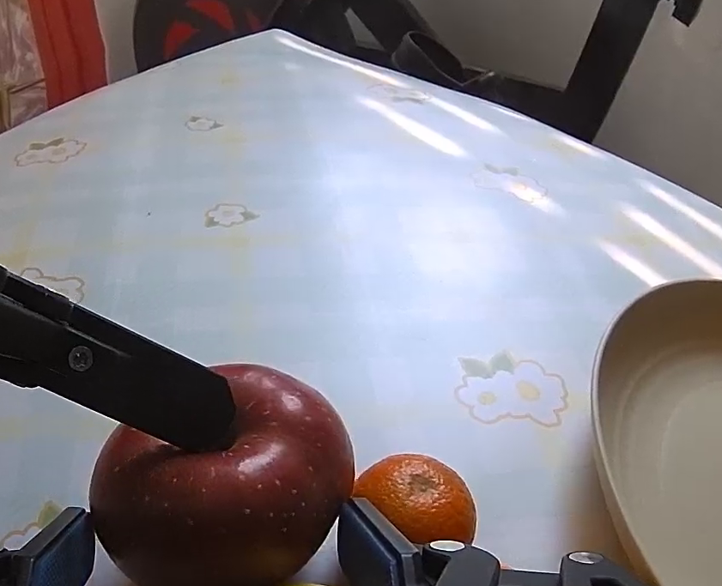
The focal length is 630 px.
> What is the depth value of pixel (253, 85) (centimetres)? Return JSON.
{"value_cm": 46.1}
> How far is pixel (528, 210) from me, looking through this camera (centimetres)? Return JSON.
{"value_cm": 34.8}
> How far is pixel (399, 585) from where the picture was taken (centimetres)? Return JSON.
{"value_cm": 9.5}
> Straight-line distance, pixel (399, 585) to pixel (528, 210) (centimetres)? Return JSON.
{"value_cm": 28.2}
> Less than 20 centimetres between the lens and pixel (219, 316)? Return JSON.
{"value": false}
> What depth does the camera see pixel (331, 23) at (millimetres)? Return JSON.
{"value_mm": 887}
